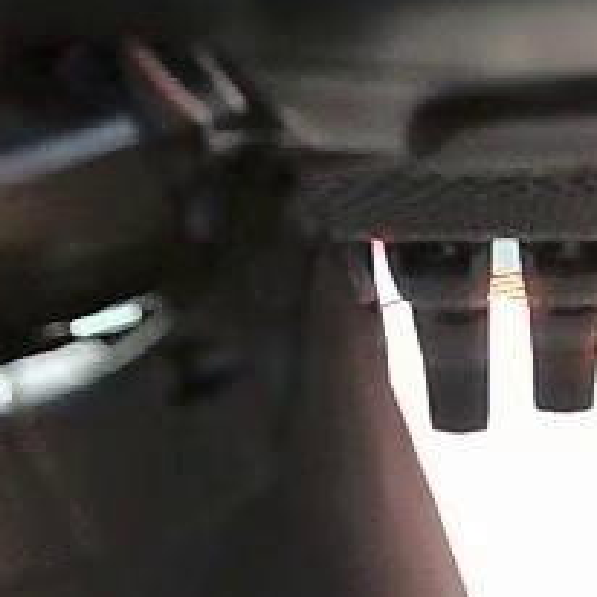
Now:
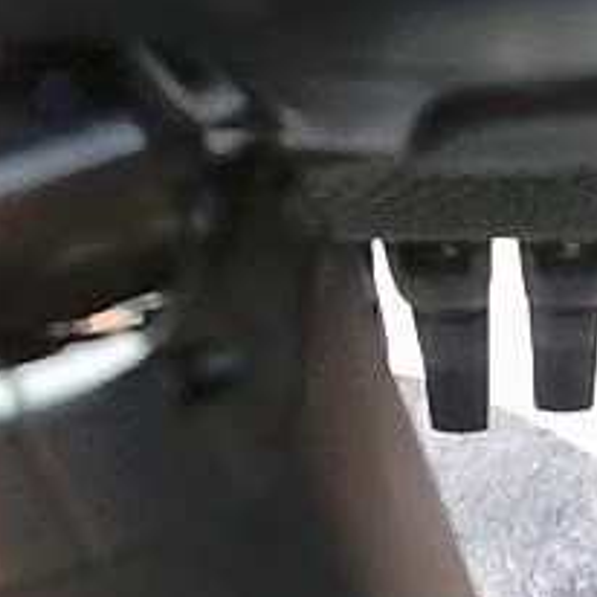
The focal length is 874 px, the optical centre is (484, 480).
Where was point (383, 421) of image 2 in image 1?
on the gripper
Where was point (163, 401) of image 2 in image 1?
on the gripper
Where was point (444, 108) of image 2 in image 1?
on the gripper
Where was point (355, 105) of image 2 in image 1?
on the gripper
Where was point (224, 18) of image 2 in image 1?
on the gripper
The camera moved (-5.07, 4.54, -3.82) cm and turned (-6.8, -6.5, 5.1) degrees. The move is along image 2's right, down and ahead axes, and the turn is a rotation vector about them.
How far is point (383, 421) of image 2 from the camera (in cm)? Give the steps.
Match in image 1: it moves with the camera, so can't triangulate
Estimated depth ≈ 6.4 cm
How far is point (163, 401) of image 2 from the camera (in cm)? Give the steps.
Match in image 1: it moves with the camera, so can't triangulate
Estimated depth ≈ 4.7 cm
